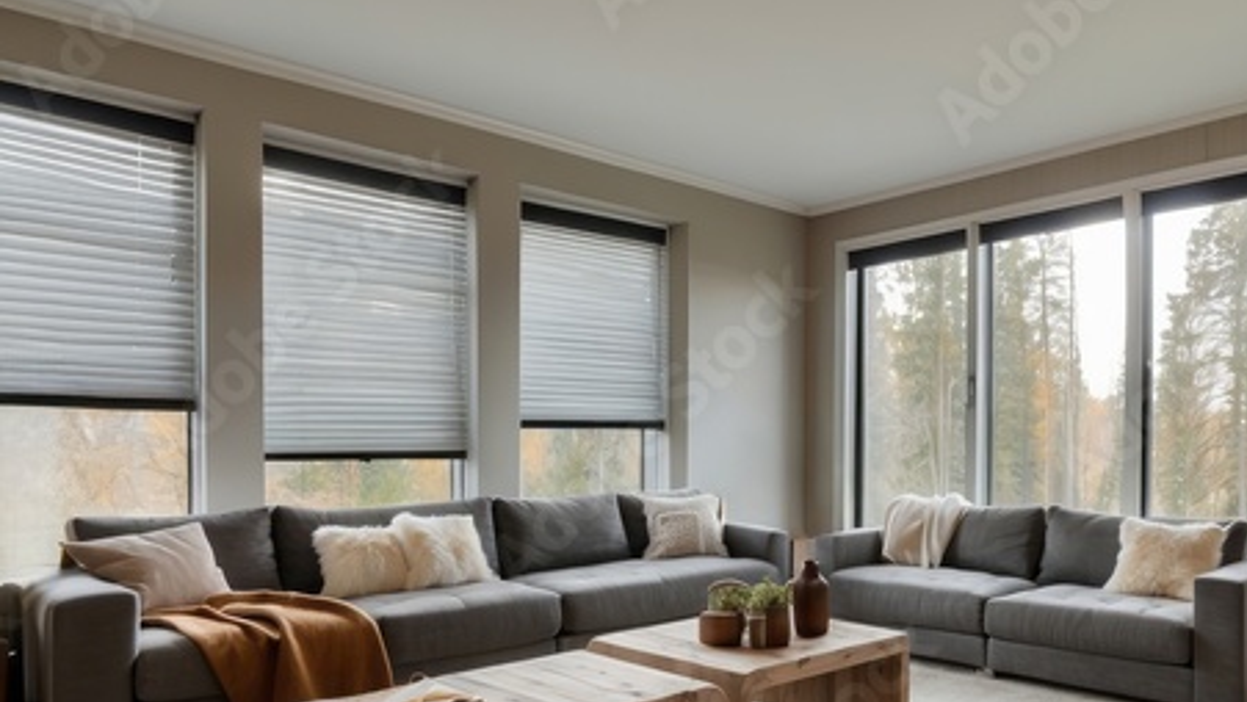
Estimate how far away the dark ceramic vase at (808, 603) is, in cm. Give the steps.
Opposite edges: (809, 559), (812, 638)
Actual size ≈ 29.7 cm
Apparent size = √((812 − 809)² + (638 − 559)²) = 79 px
Focal length ≈ 940 px
Distance = focal length × actual size ÷ apparent size = 940 × 29.7 ÷ 79 = 353.4 cm
